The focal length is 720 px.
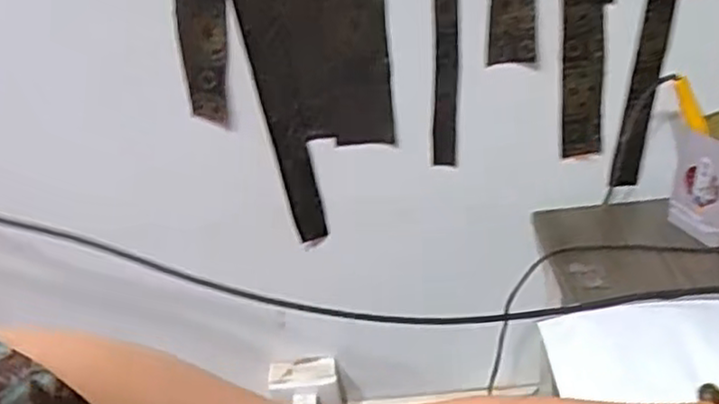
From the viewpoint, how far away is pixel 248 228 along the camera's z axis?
32.47 inches

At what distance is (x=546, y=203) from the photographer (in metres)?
0.804

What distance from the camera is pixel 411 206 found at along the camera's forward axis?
0.819 meters

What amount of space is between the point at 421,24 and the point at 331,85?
114 mm

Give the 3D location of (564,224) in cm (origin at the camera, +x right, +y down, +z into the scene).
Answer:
(23.3, 2.5, 81.4)

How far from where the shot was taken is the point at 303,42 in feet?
2.290

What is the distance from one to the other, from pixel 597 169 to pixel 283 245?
364mm

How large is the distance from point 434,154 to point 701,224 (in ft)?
0.928

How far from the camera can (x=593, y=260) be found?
0.724 metres

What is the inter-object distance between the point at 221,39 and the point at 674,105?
1.500 feet

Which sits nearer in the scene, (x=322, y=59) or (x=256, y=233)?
(x=322, y=59)

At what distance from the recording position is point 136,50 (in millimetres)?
739

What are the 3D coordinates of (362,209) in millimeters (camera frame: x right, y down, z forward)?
(4, 9, 820)

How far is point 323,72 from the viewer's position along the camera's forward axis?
73.0 centimetres

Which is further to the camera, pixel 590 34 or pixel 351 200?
pixel 351 200

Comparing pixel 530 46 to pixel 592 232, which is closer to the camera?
pixel 530 46

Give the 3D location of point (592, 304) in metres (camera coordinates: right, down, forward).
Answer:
(0.216, 0.095, 0.660)

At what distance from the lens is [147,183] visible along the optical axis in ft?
2.682

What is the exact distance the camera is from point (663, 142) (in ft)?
2.472

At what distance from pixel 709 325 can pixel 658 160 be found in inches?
7.79

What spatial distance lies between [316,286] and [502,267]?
0.727ft
